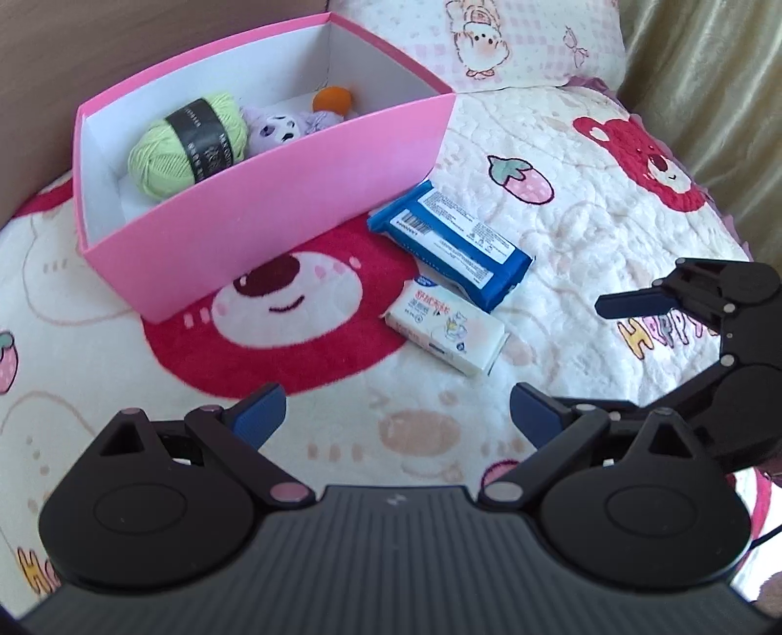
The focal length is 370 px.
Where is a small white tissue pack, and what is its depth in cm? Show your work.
Position in the image: (446, 326)
Endpoints: (399, 296), (497, 357)
Size in pixels = √((497 - 399)² + (357 - 296)²) = 115 px
Physical size ≈ 8.2 cm
Distance = focal length × physical size / size in pixels = 370 × 8.2 / 115 = 26.4 cm
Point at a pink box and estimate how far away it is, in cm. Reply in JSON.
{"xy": [274, 196], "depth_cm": 22.3}
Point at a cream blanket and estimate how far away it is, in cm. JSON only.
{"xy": [587, 204], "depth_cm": 35.7}
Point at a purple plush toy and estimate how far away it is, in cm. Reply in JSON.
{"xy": [280, 128], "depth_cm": 29.6}
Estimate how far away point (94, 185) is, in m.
0.205
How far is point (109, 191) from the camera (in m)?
0.252
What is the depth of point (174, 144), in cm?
24.2
